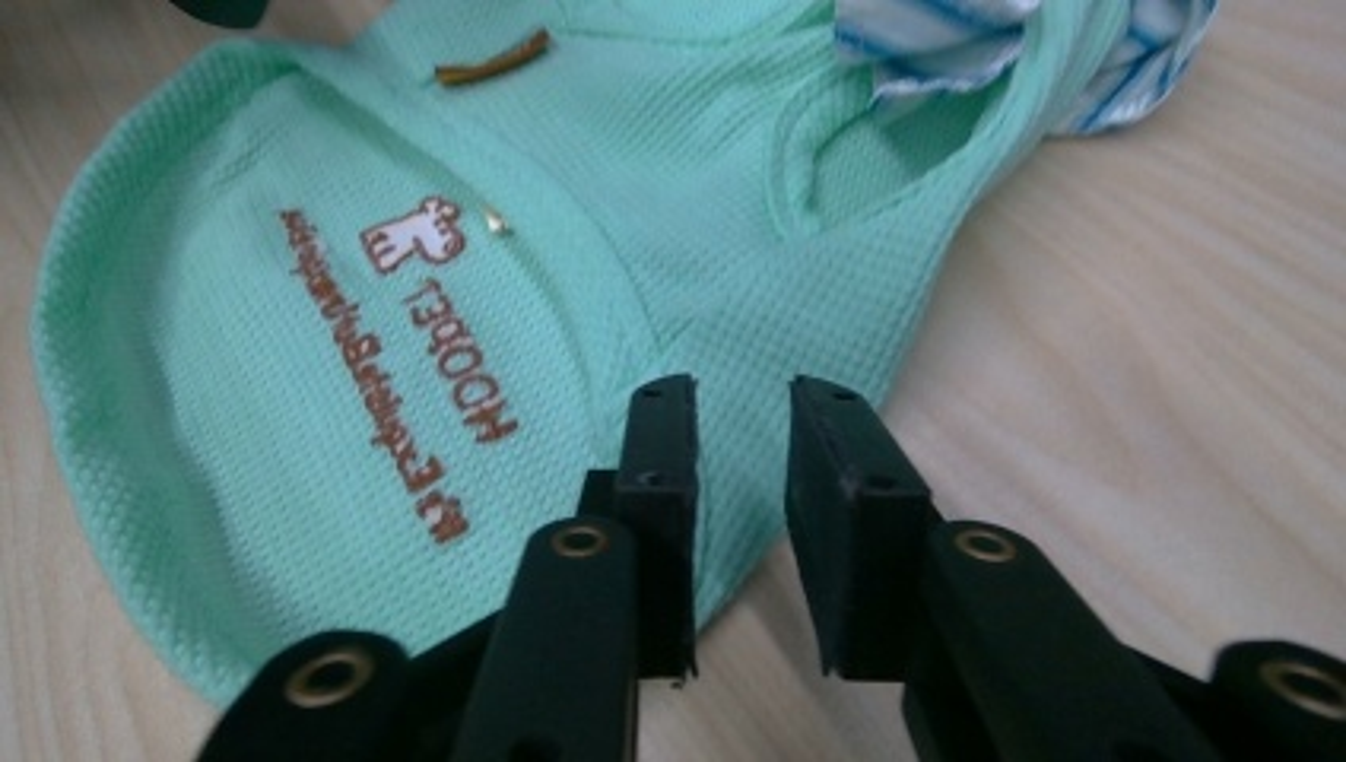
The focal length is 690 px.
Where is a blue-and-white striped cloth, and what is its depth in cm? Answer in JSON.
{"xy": [938, 46], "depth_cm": 15.2}
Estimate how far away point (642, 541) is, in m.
0.07
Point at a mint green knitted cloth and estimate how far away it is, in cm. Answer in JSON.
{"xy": [344, 366], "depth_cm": 15.3}
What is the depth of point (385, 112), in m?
0.18
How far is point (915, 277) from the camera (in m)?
0.12
